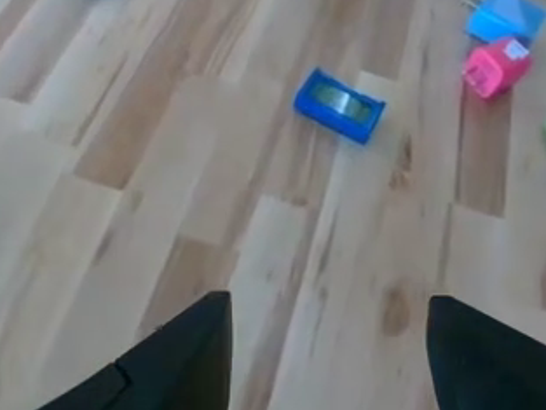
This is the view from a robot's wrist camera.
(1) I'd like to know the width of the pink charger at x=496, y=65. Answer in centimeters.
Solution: 5.1 centimeters
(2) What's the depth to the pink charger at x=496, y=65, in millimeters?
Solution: 451 millimeters
